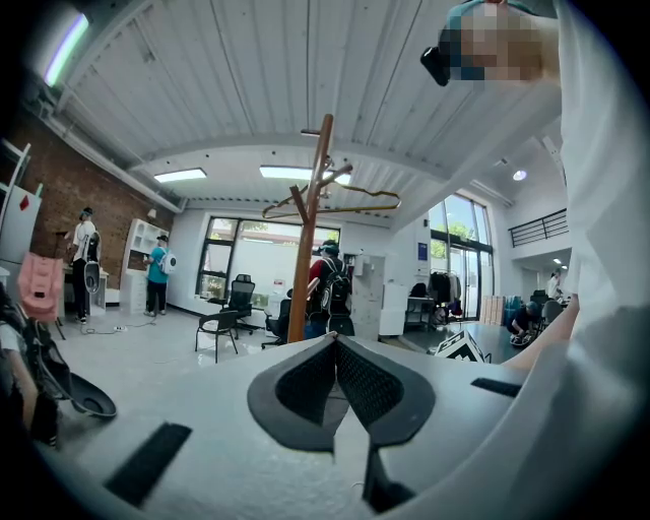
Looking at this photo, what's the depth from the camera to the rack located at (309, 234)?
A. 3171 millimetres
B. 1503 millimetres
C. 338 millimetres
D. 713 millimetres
C.

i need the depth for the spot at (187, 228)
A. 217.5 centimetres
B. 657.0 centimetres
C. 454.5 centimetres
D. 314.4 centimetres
D.

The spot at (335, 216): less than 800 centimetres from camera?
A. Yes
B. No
A.

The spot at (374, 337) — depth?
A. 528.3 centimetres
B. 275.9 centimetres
B.

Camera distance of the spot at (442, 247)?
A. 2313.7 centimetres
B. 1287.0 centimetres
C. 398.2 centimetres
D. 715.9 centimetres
C.

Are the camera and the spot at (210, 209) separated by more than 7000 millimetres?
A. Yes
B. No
B.

